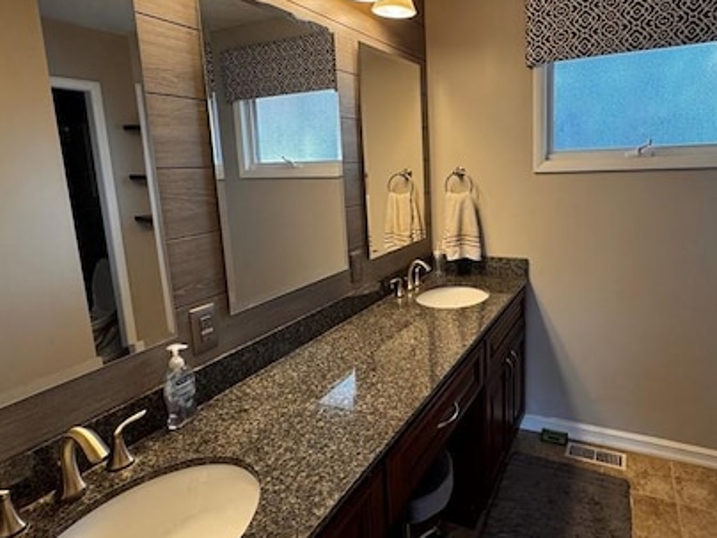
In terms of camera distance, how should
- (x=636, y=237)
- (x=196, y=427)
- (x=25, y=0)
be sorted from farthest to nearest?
(x=636, y=237) > (x=196, y=427) > (x=25, y=0)

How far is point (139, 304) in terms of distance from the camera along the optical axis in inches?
46.2

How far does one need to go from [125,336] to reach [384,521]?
2.43ft

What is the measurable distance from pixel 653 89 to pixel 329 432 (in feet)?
6.45

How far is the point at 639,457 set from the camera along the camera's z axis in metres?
2.15

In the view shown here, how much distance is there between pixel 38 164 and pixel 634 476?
8.20 ft

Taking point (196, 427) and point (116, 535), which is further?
point (196, 427)

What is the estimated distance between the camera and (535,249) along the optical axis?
7.32ft

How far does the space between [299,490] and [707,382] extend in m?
2.02

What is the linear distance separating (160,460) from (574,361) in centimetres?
195

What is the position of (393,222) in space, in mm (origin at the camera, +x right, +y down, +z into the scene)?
(185, -232, 2175)

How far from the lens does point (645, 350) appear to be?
206 cm

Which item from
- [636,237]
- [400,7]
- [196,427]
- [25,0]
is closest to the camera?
[25,0]

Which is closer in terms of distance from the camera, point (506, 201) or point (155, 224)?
point (155, 224)

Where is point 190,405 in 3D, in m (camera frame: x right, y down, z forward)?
(-0.41, 0.34, 1.22)

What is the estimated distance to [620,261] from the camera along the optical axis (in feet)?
6.61

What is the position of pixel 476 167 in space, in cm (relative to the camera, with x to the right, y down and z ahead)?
(64, -54, 228)

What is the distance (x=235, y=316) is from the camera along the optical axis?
1412 millimetres

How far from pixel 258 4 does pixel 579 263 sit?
1779 millimetres

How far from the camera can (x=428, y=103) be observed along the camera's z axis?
235 cm

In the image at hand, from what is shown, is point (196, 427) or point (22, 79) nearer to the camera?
point (22, 79)

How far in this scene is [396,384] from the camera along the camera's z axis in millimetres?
1292

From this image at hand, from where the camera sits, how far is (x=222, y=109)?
1.34 metres
